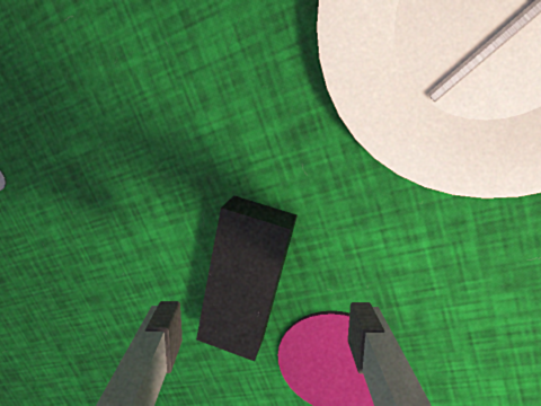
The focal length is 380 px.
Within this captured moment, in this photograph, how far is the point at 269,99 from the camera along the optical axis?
0.22 m

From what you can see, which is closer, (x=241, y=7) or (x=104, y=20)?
(x=241, y=7)

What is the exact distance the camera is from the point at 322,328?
25.9 centimetres

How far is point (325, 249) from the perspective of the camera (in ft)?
0.80

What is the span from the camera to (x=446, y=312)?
238mm

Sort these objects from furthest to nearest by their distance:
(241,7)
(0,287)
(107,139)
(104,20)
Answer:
(0,287)
(107,139)
(104,20)
(241,7)

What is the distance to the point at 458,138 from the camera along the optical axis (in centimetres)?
19.5

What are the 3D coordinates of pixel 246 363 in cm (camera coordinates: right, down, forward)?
(-1.9, 12.3, 29.1)

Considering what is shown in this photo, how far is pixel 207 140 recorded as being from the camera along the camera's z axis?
23.8 cm

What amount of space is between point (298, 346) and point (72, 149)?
0.691ft

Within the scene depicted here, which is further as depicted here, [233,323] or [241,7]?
[233,323]

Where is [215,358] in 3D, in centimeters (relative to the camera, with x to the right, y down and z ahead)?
(-4.3, 12.1, 29.7)

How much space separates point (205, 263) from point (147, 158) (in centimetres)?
8.3

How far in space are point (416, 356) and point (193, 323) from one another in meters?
0.16

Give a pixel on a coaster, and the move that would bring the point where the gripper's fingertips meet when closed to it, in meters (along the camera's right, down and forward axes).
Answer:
(322,361), offset (0.039, 0.058, 0.097)

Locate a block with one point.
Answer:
(244,275)

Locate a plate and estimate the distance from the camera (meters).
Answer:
[496, 112], 0.192 meters

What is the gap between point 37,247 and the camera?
30.3 cm

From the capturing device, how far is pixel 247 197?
0.24 m

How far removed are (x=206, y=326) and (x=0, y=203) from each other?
0.632 feet
